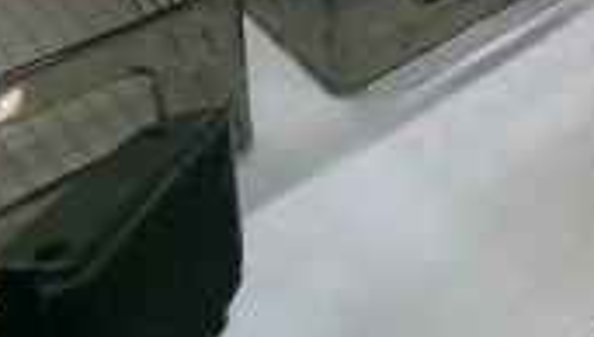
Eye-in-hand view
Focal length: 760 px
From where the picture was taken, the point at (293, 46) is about 12.1 inches away.
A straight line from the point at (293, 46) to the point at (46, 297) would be 9.6 inches long.
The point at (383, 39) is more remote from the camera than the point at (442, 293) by 1.6 inches.
